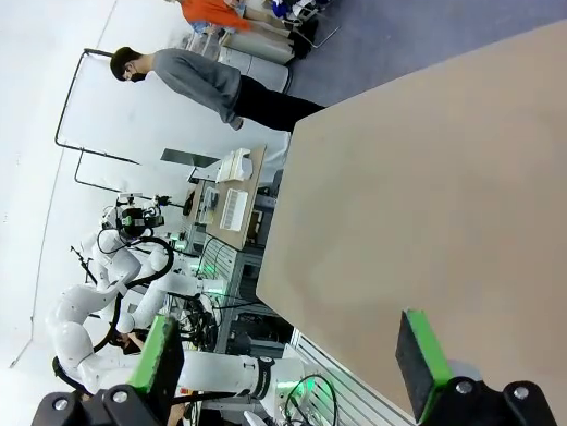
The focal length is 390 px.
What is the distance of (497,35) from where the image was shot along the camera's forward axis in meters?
1.58

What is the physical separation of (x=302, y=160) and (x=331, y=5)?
10.850 feet

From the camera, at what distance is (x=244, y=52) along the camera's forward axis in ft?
13.40

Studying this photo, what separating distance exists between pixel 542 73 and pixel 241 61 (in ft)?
13.18

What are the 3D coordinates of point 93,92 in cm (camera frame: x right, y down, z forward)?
(-192.9, -123.6, 355.6)

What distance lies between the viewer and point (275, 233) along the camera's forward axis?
1.24 metres

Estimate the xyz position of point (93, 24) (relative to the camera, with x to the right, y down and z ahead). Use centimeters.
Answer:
(-213.9, -214.0, 374.0)

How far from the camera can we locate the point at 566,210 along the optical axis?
380 mm

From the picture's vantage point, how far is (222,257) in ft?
8.10

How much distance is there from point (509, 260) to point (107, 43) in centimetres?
451.7

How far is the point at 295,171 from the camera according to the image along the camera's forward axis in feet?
3.94

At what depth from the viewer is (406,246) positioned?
65.0cm

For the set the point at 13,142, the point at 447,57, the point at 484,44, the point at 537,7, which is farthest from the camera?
the point at 13,142

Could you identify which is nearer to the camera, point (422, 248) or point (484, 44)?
point (422, 248)

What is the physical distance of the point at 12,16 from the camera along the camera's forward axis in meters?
3.33

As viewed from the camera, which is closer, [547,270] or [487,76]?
[547,270]

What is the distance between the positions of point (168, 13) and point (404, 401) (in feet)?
15.08

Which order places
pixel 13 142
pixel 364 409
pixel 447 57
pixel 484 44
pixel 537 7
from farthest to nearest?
pixel 13 142
pixel 447 57
pixel 484 44
pixel 537 7
pixel 364 409

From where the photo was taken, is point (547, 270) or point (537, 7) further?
point (537, 7)

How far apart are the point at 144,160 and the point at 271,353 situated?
249.2 centimetres

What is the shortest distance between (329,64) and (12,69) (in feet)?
11.29

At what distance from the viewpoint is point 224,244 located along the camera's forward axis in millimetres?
2508

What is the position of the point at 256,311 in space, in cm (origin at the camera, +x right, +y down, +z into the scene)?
(-16.1, 58.4, 229.8)
